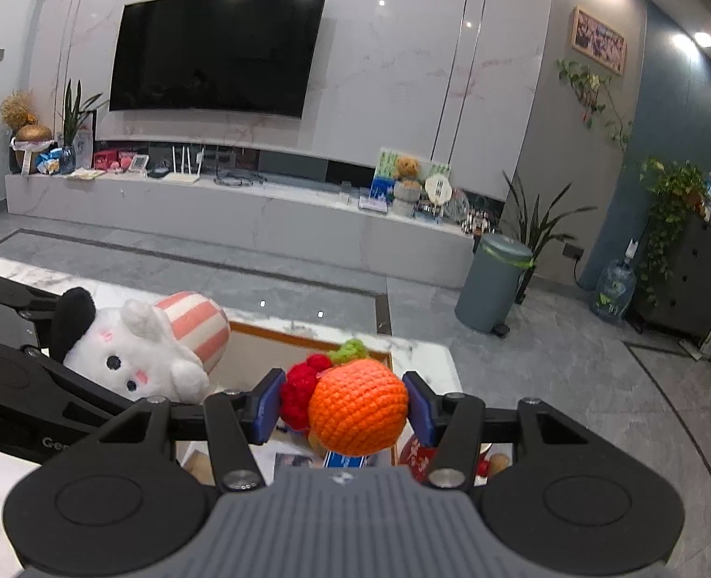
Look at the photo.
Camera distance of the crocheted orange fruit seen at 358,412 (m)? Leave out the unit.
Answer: 0.10
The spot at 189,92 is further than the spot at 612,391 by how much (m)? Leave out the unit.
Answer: 0.20
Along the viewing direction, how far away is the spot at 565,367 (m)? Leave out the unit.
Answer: 1.36
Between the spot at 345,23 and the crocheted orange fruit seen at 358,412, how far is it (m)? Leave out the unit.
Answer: 1.85
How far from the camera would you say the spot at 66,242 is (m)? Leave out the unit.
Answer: 1.42
